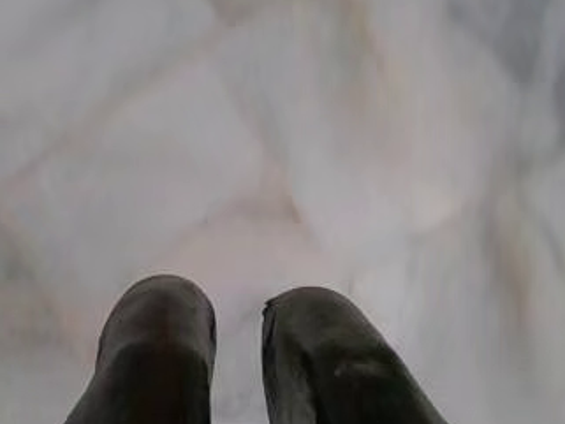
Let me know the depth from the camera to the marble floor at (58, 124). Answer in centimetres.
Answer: It's 66.2 centimetres away.
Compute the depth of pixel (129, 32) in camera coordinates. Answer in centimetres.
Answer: About 69.1 centimetres from the camera.
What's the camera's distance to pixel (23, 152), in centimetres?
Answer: The camera is 65.1 centimetres from pixel (23, 152).
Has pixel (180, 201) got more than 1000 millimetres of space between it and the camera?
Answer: no
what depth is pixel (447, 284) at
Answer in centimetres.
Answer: I'd say 71.3 centimetres.
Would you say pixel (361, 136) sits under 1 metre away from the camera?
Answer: yes
